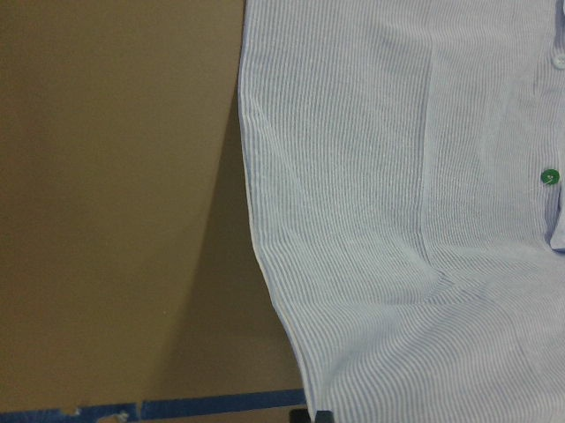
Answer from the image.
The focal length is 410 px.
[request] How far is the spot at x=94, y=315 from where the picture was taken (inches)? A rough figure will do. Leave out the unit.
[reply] 8
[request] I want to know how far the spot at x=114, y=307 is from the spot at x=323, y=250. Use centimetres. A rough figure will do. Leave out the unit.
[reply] 12
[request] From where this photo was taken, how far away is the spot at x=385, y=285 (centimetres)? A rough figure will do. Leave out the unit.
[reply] 26
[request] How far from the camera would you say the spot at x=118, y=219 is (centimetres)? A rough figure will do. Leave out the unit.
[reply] 20
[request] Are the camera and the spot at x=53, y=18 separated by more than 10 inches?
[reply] No.
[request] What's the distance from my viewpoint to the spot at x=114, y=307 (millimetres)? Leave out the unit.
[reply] 200
